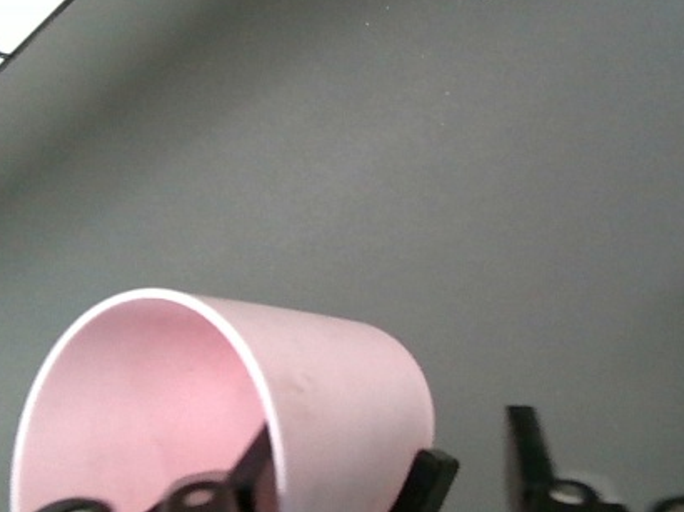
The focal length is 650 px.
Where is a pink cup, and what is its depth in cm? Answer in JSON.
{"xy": [160, 384], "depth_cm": 17.1}
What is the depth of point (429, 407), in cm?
18.8
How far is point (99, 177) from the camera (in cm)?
66.6
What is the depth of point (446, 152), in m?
0.545
